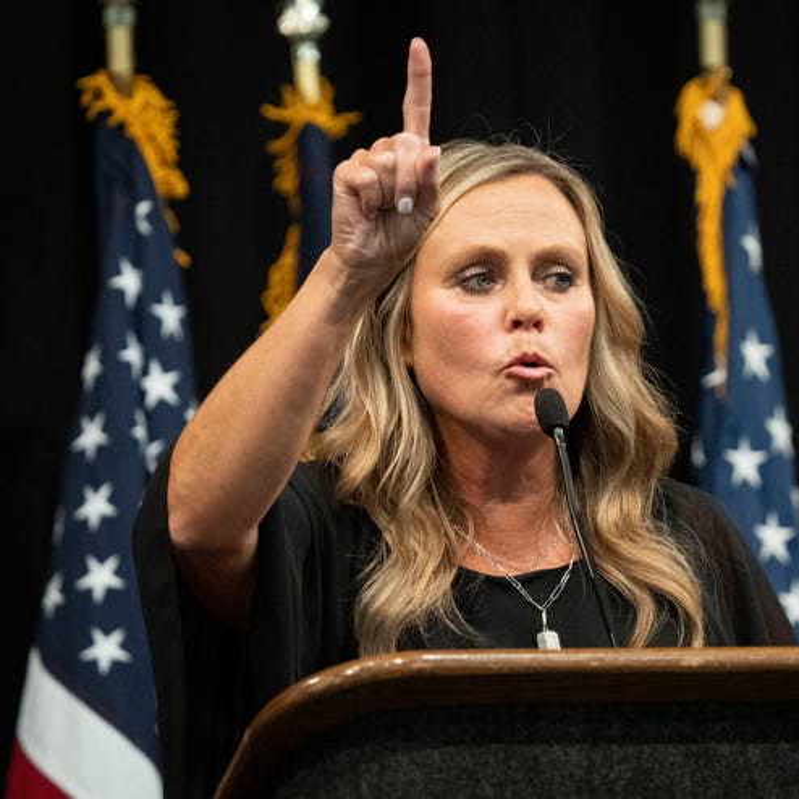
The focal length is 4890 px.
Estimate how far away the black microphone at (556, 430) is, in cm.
371.7
